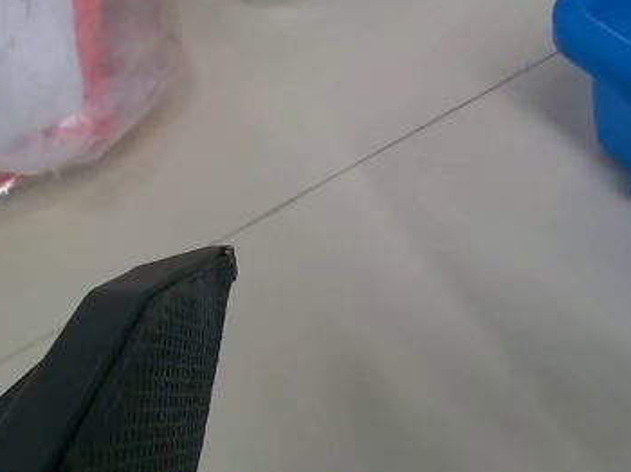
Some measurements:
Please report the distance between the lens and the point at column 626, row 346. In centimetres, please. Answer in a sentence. From the viewpoint of this photo, the point at column 626, row 346 is 18.5 cm away.
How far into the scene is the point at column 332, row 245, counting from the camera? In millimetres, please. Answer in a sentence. The point at column 332, row 245 has a depth from the camera of 236 mm.
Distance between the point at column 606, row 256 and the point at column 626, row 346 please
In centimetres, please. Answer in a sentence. The distance of the point at column 606, row 256 from the point at column 626, row 346 is about 3.2 cm.
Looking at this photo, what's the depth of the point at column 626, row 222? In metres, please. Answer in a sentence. From where the picture was taken, the point at column 626, row 222 is about 0.212 m away.
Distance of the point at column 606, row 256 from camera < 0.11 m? No.
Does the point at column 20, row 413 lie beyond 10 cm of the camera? No.
